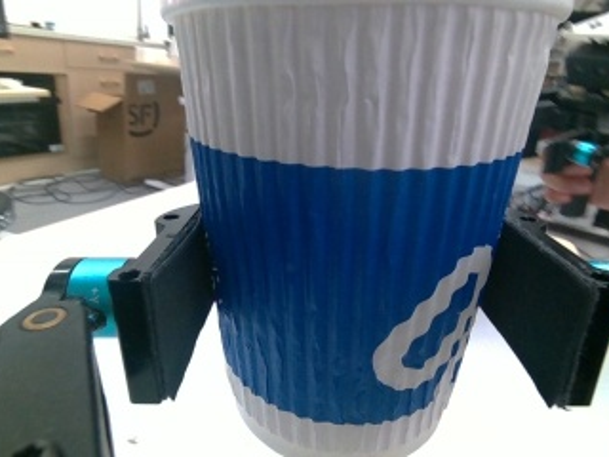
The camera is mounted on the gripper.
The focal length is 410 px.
When point (71, 313) and point (579, 149) are compared by distance to the camera, the closer is point (71, 313).
The distance from the camera to the cup at (351, 237) is 6.4 cm.
Measured in 3D, the distance from point (21, 417) to the cup at (351, 237) is 4.7 cm.
